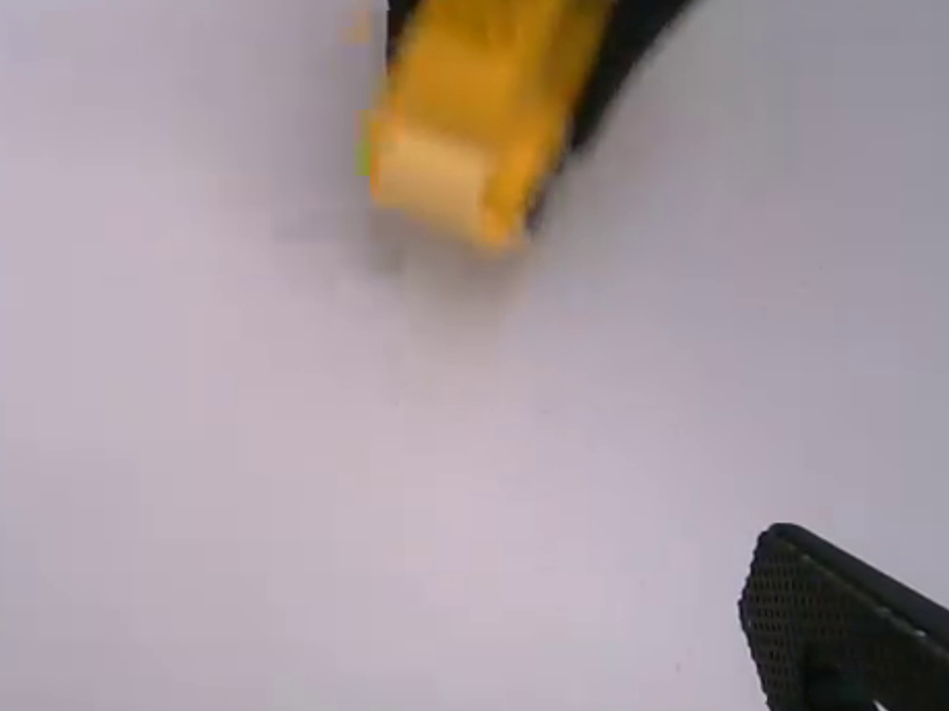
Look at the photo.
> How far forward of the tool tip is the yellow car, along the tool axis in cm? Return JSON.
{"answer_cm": 15.1}
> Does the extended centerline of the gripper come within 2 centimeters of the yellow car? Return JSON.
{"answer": false}
